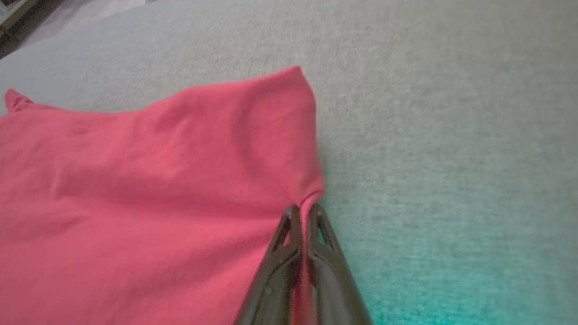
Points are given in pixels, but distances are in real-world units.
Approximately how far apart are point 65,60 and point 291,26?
0.258 metres

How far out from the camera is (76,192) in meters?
0.151

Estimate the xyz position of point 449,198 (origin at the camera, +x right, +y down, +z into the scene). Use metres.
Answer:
(0.069, 0.015, 0.108)

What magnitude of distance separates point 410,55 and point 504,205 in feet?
0.325

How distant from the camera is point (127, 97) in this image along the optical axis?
0.209 metres

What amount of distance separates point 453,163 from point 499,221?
1.19 inches

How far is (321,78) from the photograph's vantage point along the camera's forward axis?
164 millimetres

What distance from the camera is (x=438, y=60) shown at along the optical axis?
147 mm

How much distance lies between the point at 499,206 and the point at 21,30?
8.816 feet

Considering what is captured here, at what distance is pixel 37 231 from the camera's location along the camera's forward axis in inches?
5.79

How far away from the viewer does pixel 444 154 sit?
0.118m

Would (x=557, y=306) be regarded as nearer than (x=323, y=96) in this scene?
Yes

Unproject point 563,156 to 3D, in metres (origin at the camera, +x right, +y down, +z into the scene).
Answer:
(0.114, -0.003, 0.100)

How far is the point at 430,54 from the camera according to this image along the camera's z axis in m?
0.151

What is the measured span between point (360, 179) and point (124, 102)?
0.189 meters

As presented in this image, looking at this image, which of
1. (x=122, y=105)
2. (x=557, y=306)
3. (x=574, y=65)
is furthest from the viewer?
(x=122, y=105)

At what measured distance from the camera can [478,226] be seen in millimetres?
99

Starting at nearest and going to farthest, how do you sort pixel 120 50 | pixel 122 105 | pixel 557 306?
pixel 557 306
pixel 122 105
pixel 120 50

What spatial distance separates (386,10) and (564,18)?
0.339ft

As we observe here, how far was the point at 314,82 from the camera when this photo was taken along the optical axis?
0.164 meters

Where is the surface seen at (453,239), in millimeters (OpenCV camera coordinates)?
(65, 31, 99)

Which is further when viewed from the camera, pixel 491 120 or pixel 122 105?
pixel 122 105
